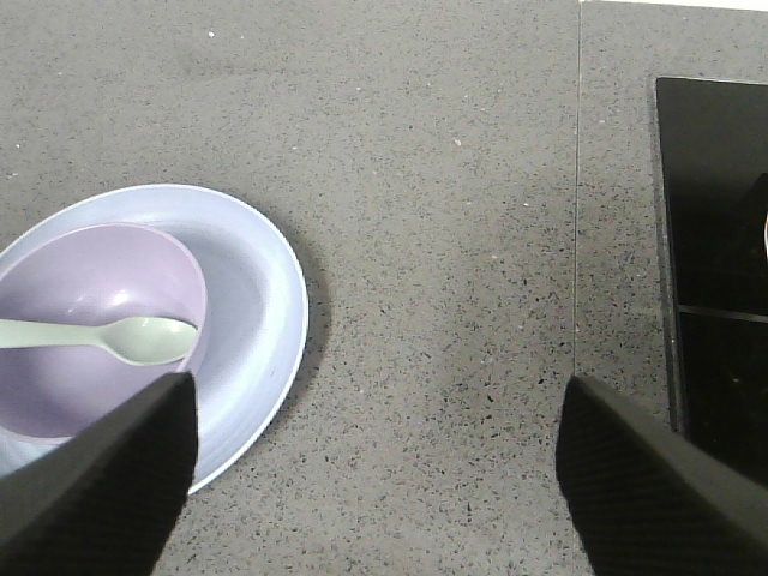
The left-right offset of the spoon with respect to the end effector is 15 centimetres left.
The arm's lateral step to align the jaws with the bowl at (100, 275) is 19 centimetres left.
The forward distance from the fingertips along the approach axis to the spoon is 22 centimetres.
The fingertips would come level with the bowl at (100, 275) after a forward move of 27 centimetres.
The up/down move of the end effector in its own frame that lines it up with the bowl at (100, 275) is 7 centimetres down.
